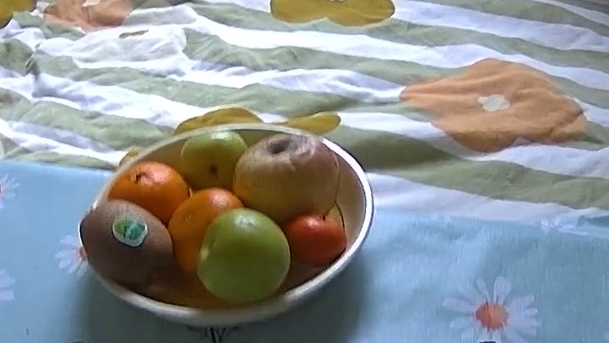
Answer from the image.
If a laser pointer's dot moved from the green apple @ (242,265) to the kiwi on a screen displaying this picture, would it travel right or left?
Left.
Tap the kiwi on its right side, camera view. Does the kiwi end up closer or farther, relative to the green apple @ (242,265)?
Farther.
